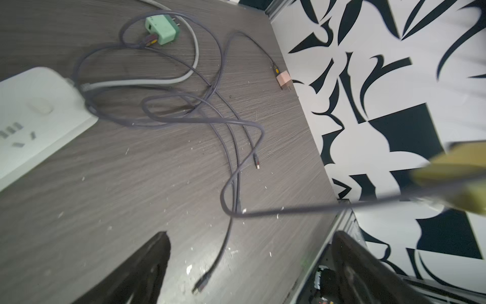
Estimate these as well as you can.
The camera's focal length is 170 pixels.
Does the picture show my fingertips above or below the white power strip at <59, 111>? Below
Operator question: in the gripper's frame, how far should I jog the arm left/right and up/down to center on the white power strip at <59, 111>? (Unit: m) Left by 0.224 m, then up by 0.032 m
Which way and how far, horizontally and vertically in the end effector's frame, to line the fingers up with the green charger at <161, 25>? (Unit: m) Left by 0.162 m, then up by 0.133 m
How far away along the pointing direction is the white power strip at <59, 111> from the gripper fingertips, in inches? 5.3 in
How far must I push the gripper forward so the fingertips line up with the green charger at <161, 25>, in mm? 317 mm
